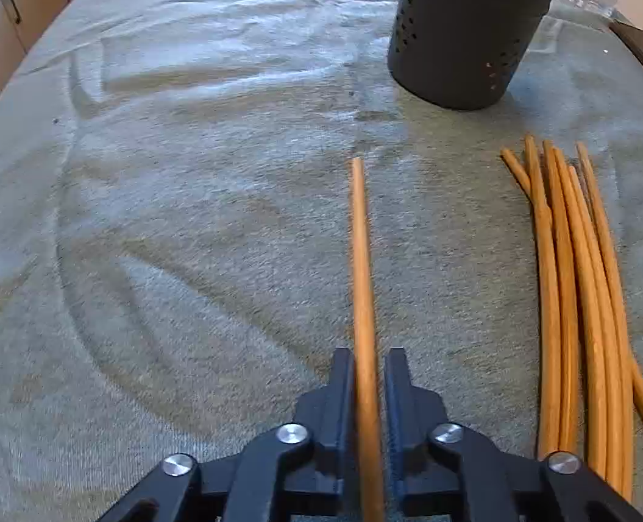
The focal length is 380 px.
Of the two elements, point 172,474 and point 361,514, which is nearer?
point 172,474

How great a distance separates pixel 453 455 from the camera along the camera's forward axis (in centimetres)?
6.8

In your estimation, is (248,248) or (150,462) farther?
(248,248)

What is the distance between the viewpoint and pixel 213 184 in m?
0.16

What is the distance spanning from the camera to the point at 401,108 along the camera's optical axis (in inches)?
7.22

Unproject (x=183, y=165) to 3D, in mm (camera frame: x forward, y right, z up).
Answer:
(167, -67, 45)

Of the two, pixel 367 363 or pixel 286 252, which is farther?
pixel 286 252

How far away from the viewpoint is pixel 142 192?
6.37 inches

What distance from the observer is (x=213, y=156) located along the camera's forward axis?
0.556 feet

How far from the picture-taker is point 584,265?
131mm

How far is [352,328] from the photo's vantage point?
0.13 m

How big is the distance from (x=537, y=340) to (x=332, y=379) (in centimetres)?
8.8

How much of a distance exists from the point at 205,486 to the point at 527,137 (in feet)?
0.66

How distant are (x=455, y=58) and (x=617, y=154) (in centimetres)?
12.7

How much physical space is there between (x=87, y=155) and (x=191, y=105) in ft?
0.21

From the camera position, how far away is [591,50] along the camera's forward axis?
0.23 metres

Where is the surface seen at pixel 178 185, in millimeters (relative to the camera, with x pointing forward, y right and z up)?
(162, -67, 34)

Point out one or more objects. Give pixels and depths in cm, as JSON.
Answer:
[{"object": "wooden chopstick", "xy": [362, 271], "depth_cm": 13.8}, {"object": "dark perforated utensil holder", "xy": [471, 9], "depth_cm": 12.9}, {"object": "grey-green towel", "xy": [178, 198], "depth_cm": 15.9}]
